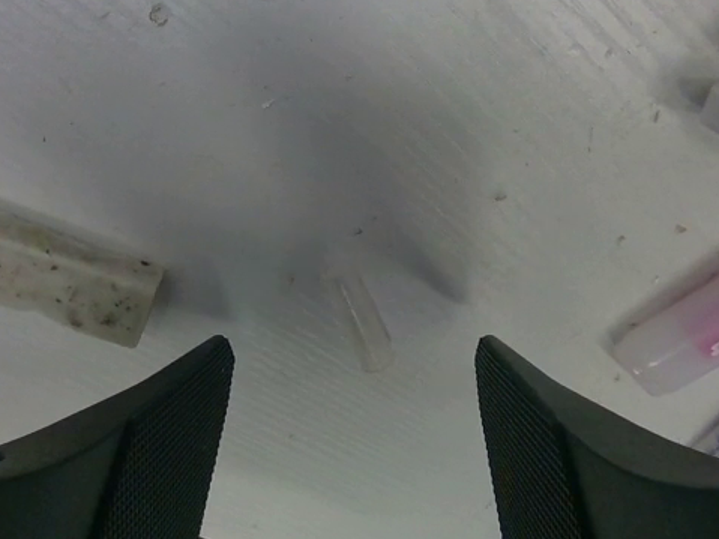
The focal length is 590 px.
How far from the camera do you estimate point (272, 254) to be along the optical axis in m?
0.150

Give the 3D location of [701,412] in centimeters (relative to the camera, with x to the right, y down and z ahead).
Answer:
(11.1, 4.6, 18.5)

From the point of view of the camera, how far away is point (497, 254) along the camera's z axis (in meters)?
0.152

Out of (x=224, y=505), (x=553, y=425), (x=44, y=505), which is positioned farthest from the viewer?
(x=224, y=505)

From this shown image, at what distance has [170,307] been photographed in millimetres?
158

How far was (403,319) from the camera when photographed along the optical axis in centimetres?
16.2

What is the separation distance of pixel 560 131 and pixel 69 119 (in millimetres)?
111

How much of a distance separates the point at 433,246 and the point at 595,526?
0.088 metres

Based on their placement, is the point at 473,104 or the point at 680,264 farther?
the point at 680,264

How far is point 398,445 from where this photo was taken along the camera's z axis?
188 mm

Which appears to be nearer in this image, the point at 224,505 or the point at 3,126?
the point at 3,126

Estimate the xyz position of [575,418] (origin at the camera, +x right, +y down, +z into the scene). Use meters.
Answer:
(0.034, 0.023, 0.090)

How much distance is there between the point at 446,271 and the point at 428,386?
0.133 ft

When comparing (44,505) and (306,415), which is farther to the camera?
(306,415)

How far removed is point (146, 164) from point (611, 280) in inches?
4.83

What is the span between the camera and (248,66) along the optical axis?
12.6 cm

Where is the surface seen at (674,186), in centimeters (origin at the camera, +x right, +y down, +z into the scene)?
(7.9, -2.1, 14.3)

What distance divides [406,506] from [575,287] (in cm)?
10.1

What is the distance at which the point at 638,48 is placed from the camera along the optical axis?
0.126 metres

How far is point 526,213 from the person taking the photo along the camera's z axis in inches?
5.75

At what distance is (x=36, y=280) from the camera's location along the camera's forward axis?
5.54 inches

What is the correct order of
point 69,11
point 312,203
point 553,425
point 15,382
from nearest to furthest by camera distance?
point 553,425 → point 69,11 → point 312,203 → point 15,382

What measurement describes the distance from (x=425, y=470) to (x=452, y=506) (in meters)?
0.023
